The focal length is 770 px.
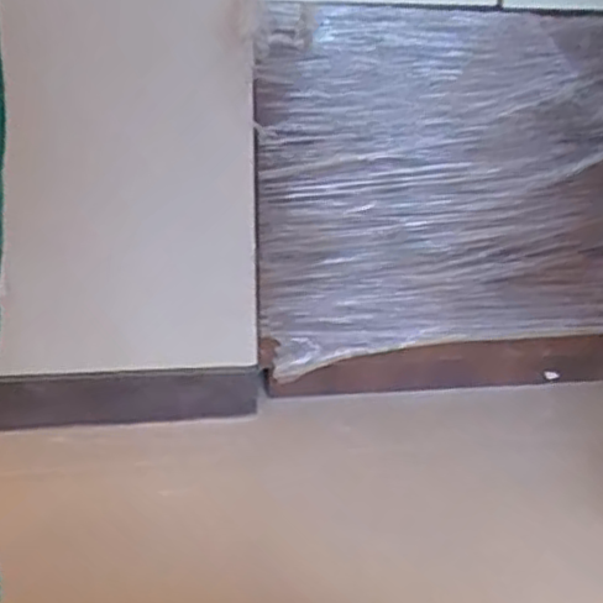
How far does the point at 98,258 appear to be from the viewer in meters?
1.359

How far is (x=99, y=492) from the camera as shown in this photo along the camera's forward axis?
47.90 inches

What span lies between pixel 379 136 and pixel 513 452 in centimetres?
60.6

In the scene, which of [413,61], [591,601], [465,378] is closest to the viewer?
[591,601]

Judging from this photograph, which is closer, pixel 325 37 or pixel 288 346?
pixel 325 37

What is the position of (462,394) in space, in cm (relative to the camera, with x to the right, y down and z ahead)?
(30.8, 17.8, 147.0)

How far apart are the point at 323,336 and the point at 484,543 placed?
16.88 inches

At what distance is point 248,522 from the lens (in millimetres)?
1220

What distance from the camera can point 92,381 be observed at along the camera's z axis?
1.372 meters

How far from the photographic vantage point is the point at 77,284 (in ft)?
4.477

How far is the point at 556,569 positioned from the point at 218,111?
2.854 ft

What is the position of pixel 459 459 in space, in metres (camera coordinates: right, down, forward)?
(0.282, 0.282, 1.378)

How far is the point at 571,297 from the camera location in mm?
1361

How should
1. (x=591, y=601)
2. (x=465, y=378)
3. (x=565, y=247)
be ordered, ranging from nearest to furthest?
(x=591, y=601)
(x=565, y=247)
(x=465, y=378)

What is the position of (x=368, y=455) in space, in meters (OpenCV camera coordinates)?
(0.120, 0.274, 1.380)

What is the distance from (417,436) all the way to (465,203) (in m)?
0.435

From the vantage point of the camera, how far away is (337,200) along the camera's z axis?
126.1 centimetres

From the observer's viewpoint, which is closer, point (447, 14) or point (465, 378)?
point (447, 14)

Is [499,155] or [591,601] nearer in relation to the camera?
[591,601]

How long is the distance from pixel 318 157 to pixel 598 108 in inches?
18.26

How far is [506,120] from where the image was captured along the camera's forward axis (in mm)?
1234

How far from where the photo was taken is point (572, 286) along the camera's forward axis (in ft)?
4.428

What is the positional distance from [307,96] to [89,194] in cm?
41.7
